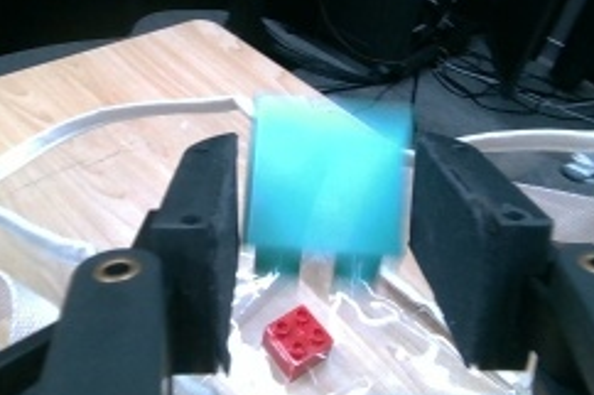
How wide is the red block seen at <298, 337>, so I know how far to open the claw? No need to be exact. Around 4 cm.
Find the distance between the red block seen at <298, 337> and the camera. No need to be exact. Around 33 cm.
